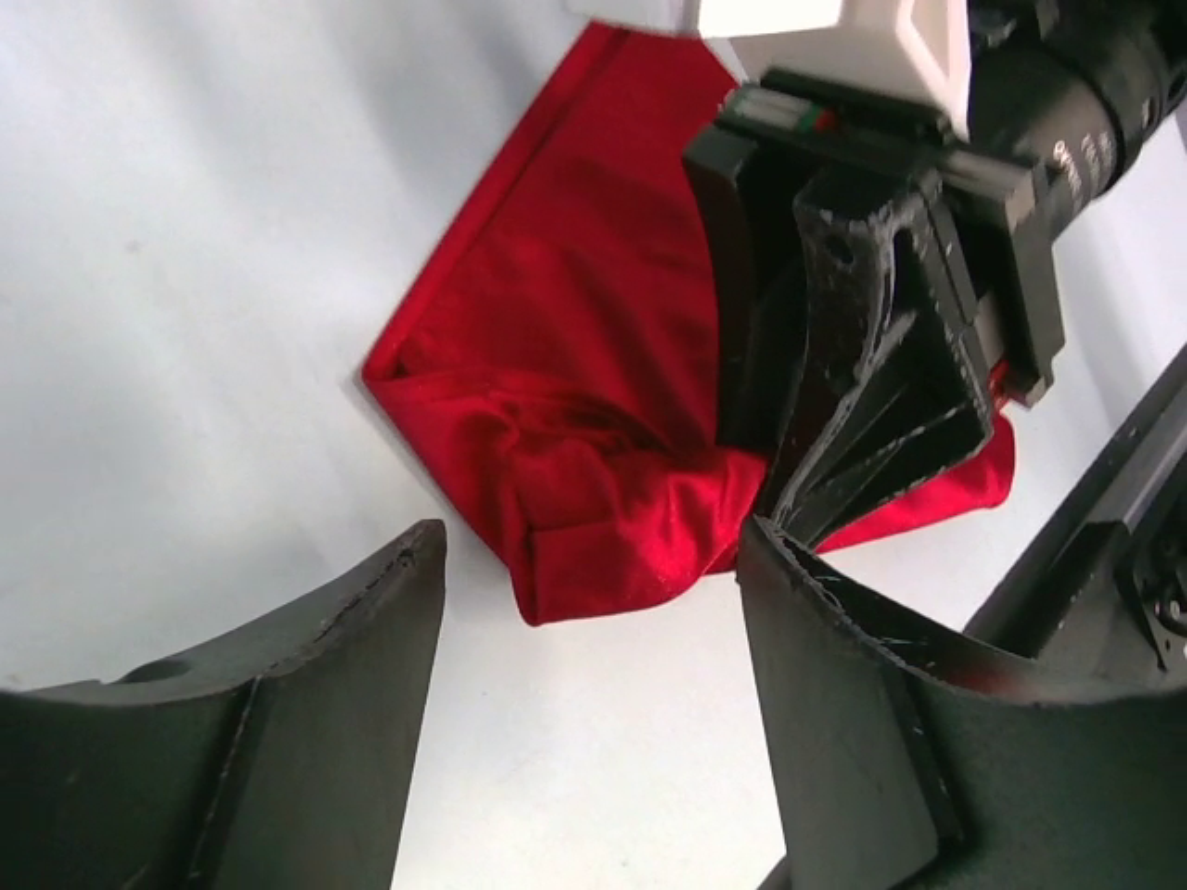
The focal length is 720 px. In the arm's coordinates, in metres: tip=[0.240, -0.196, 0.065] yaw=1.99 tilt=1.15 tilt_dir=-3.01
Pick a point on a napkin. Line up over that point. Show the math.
Napkin: at (557, 369)
Where the gripper would land: (507, 537)
Error right in the picture ≈ 0.024 m
Error up in the picture ≈ 0.051 m
Picture right, in the arm's axes = (cos(yaw), sin(yaw)) = (cos(1.99), sin(1.99)) = (-0.407, 0.913)
Picture up, in the arm's axes = (-sin(yaw), cos(yaw)) = (-0.913, -0.407)
Move = error right * picture right + error up * picture up = 0.024 * (-0.407, 0.913) + 0.051 * (-0.913, -0.407) = (-0.056, 0.001) m
New position = tip + move = (0.240, -0.196) + (-0.056, 0.001) = (0.184, -0.195) m
Length of the move = sqrt((-0.056)^2 + 0.001^2) = 0.056 m
Lined up before moving (within 0.02 m)? 0.056 >= 0.02, so no
